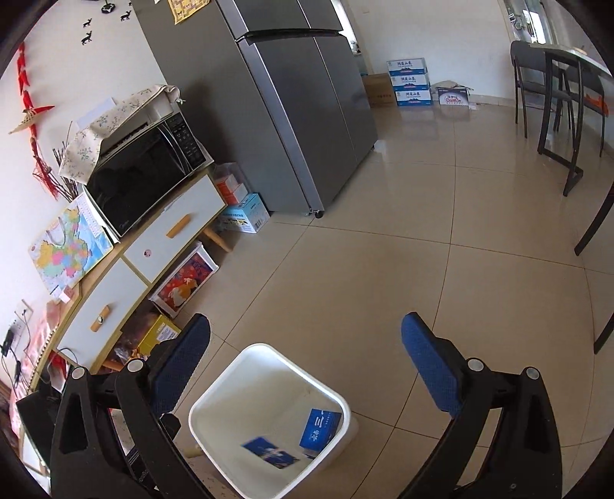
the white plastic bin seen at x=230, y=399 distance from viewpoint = 359 mm
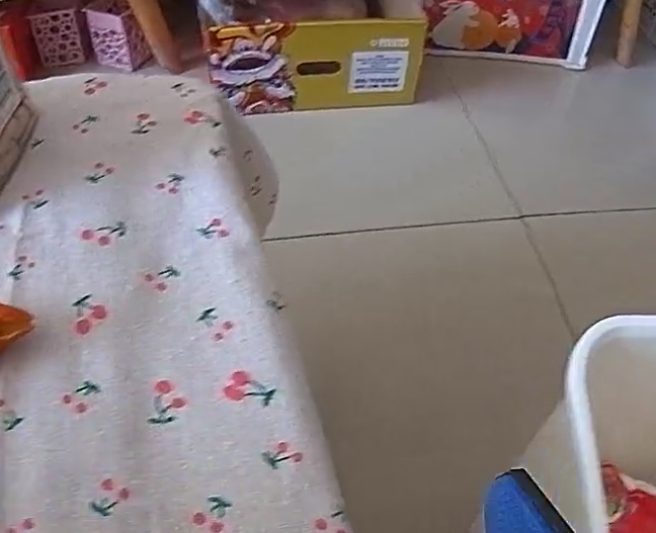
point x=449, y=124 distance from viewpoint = 817 mm
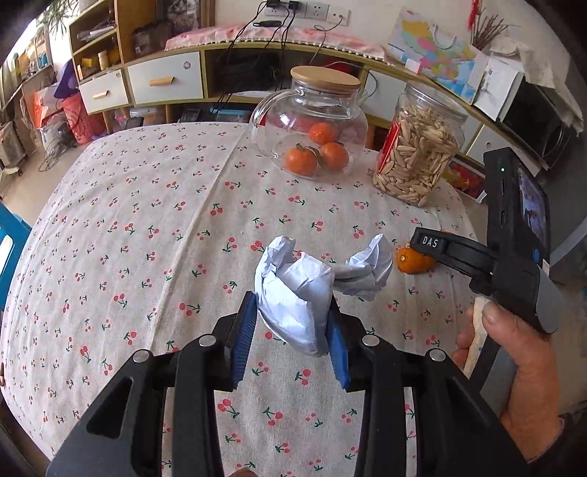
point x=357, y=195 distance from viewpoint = 275 mm
